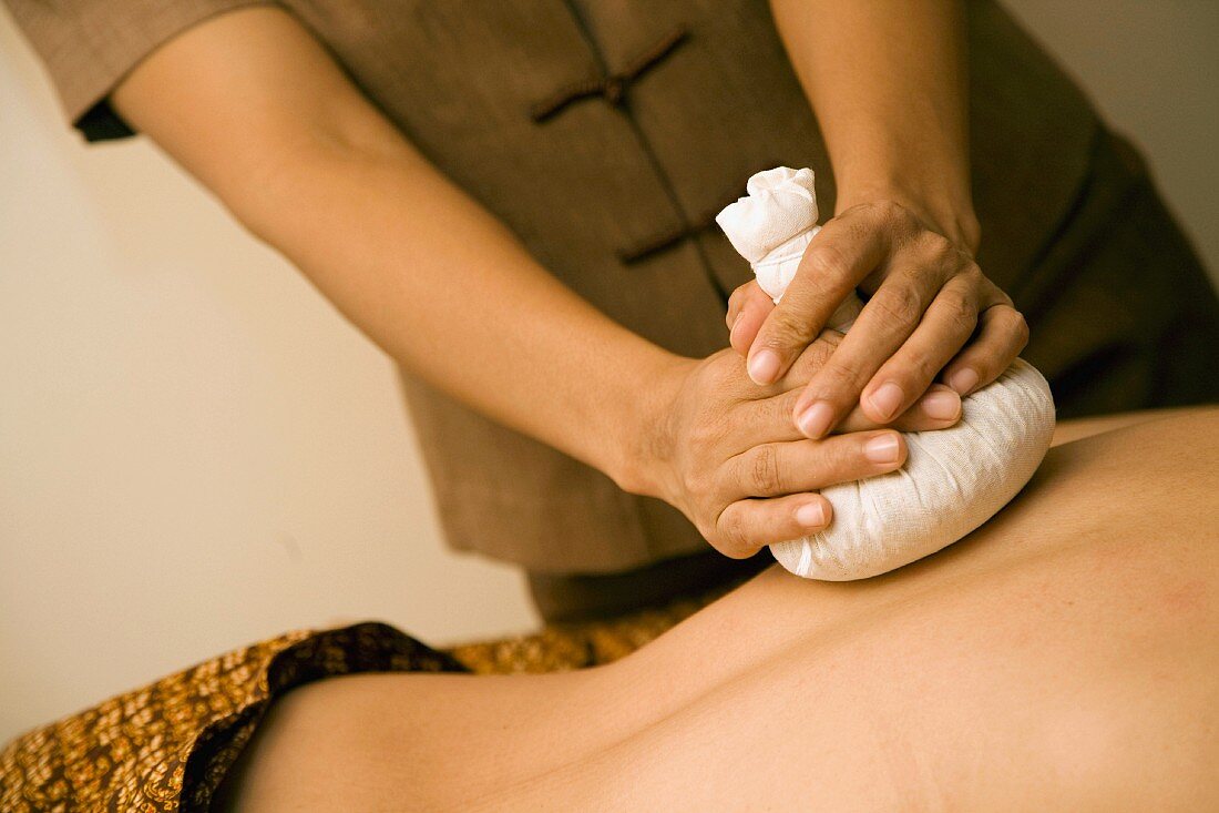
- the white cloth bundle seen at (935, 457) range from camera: 49.2 centimetres
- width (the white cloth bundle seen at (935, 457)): 11.8 centimetres
